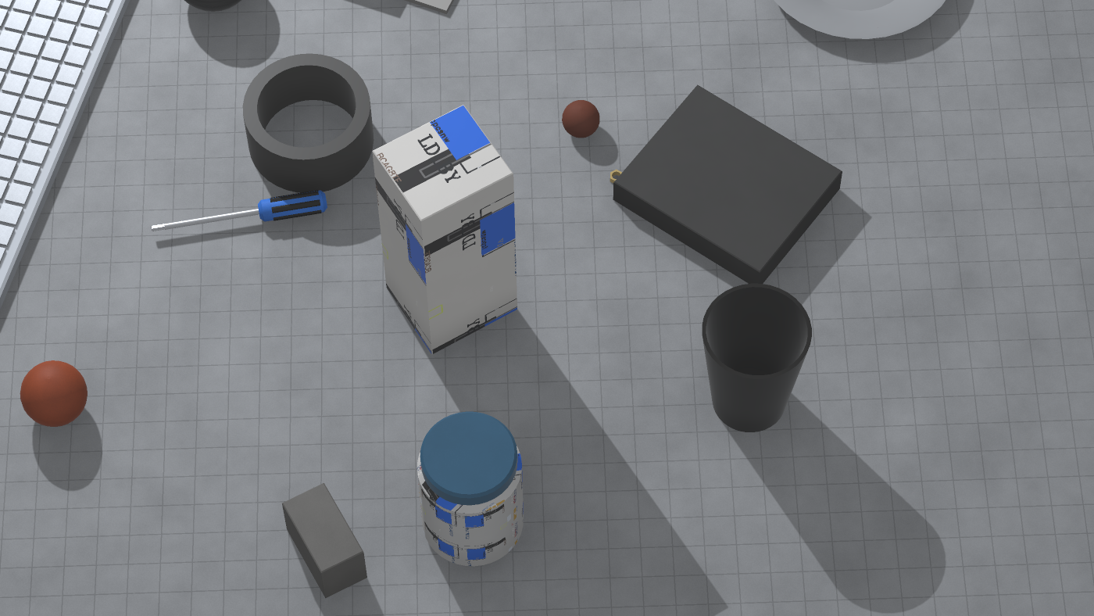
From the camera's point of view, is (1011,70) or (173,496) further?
(1011,70)

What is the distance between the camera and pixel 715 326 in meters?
2.13

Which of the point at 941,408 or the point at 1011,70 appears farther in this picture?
the point at 1011,70

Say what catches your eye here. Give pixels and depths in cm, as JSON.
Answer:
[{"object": "screwdriver", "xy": [266, 209], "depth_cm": 225.5}, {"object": "box", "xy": [324, 540], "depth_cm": 208.4}]

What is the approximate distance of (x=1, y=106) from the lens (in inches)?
90.67

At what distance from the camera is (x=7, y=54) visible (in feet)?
7.64

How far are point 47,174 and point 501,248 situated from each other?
382 mm

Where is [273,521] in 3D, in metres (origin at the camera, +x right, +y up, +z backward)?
(-0.199, -0.155, -2.141)

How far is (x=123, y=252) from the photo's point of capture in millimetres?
2256

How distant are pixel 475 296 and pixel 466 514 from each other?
0.20 metres

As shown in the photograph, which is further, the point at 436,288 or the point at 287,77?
the point at 287,77

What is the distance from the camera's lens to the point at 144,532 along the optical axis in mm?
2137

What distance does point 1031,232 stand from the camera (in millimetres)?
2260

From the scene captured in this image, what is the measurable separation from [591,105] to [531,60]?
81 millimetres

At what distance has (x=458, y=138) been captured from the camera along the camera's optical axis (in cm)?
207.7

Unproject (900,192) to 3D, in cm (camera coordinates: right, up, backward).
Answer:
(27.3, 8.9, -227.9)

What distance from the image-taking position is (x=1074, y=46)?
234.7 cm

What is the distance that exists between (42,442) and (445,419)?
12.78 inches
